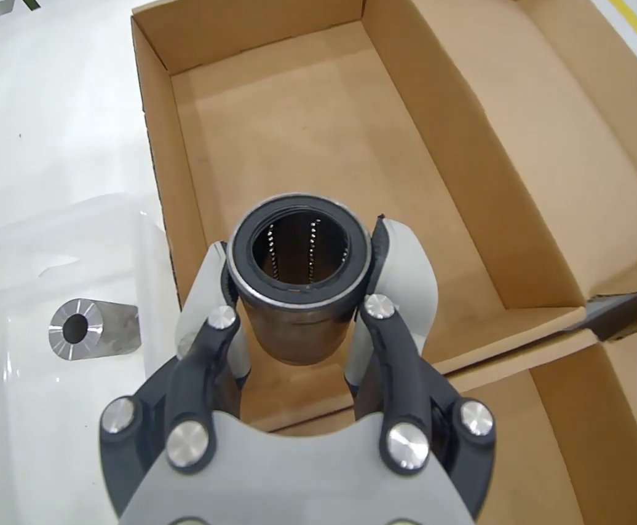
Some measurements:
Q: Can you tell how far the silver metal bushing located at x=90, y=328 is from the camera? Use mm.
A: Estimated at 176 mm.
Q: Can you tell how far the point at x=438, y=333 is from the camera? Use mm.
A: Estimated at 215 mm.
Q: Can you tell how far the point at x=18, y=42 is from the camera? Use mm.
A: Estimated at 293 mm.
